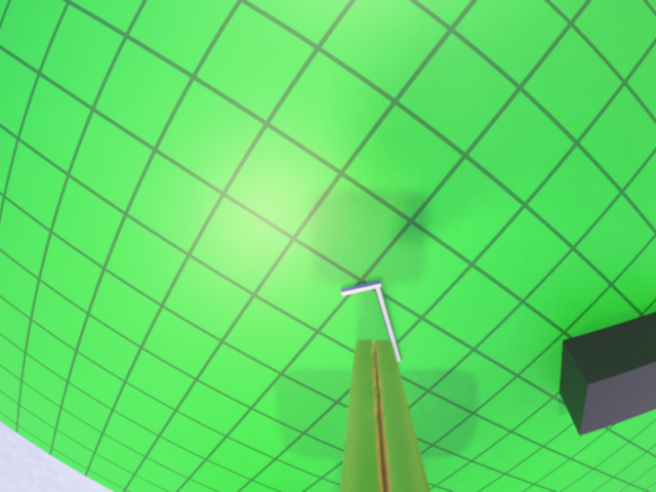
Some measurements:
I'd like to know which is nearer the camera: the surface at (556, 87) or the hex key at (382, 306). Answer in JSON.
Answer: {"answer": "surface at (556, 87)"}
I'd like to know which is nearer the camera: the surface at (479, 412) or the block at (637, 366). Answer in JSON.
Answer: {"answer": "block at (637, 366)"}
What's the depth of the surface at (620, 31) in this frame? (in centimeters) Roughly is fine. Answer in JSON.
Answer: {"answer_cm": 16}
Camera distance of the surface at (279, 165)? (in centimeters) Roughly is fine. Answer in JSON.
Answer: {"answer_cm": 21}
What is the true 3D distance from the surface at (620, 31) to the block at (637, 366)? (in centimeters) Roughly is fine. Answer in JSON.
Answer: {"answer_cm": 19}
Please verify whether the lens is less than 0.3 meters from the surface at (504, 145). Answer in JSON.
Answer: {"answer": true}
